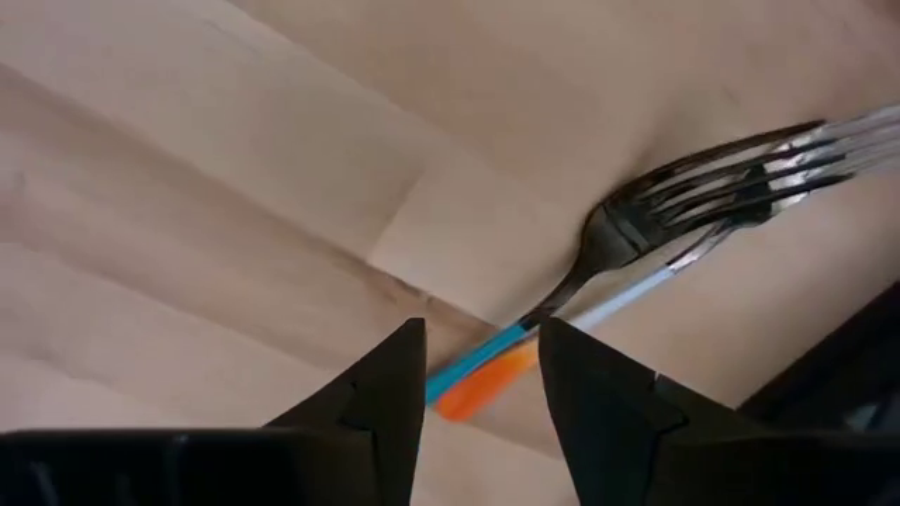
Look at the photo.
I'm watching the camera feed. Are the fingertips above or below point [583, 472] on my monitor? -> The fingertips appear above point [583, 472] in the picture.
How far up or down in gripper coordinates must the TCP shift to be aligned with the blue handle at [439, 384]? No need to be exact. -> For the arm to point straight at the blue handle at [439, 384], its up/down shift in the end effector's frame is 4 cm down.
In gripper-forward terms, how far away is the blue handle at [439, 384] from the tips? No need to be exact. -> It's 4 cm.
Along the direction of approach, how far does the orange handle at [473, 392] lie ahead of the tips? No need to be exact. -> 4 cm.
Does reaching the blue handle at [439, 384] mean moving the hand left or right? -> Easy: left.
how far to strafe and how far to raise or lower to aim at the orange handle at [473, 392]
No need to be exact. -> The offset is 0 cm left and 5 cm down.
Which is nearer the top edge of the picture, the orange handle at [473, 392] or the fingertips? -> The fingertips are nearer the top of the picture than the orange handle at [473, 392].
